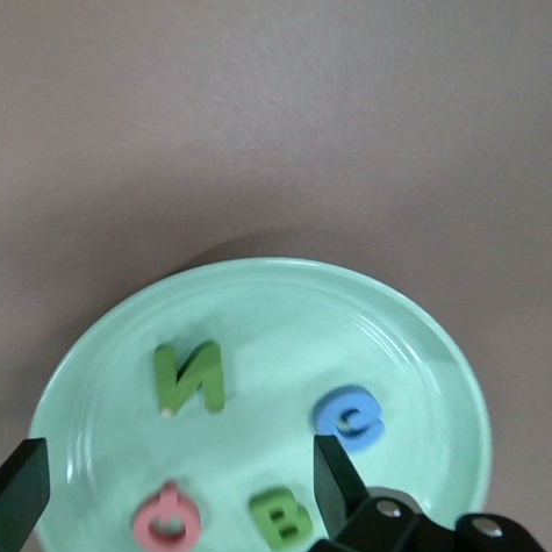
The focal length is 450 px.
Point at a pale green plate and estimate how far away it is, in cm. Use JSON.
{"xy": [302, 330], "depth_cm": 20.0}
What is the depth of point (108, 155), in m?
0.184
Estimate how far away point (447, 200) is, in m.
0.191
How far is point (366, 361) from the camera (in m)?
0.204
